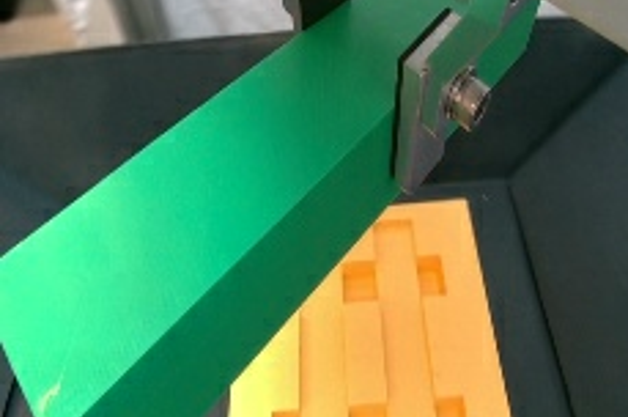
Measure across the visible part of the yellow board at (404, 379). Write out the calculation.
True size: about 22.5 cm
Edges: (232, 396), (500, 371)
Apparent size = sqrt((500 - 232)^2 + (396 - 371)^2) = 269 px
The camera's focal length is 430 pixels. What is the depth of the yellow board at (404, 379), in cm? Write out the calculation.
Depth = focal length * true size / apparent size = 430 * 22.5 / 269 = 36.0 cm
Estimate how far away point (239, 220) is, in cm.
11.1
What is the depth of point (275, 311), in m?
0.129
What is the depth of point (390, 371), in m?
0.372
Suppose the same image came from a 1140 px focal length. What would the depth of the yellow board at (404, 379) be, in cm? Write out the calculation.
Depth = focal length * true size / apparent size = 1140 * 22.5 / 269 = 95.4 cm
